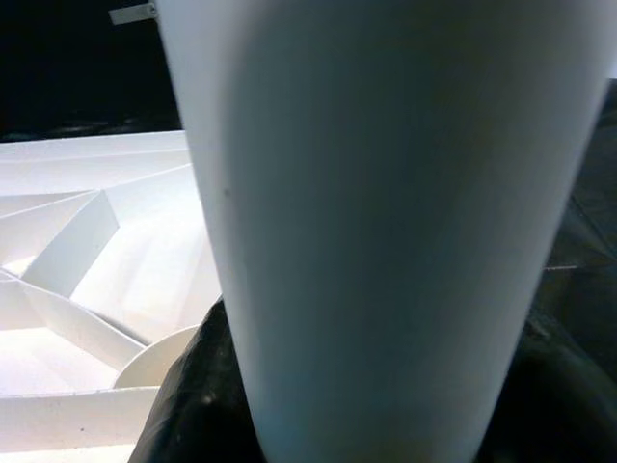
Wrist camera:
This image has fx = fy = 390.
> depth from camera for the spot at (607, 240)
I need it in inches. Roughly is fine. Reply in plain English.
The spot at (607, 240) appears at a camera distance of 13 inches.
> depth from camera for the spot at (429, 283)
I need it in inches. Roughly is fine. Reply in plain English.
The spot at (429, 283) appears at a camera distance of 2 inches.
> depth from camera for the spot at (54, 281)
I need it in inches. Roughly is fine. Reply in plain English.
The spot at (54, 281) appears at a camera distance of 10 inches.
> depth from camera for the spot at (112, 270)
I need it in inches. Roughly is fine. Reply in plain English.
The spot at (112, 270) appears at a camera distance of 11 inches.
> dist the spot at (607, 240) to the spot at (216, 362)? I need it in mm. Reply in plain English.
The straight-line distance between the spot at (607, 240) and the spot at (216, 362) is 376 millimeters.
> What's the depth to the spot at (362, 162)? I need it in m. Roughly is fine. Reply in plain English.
Seen from the camera, the spot at (362, 162) lies at a depth of 0.04 meters.
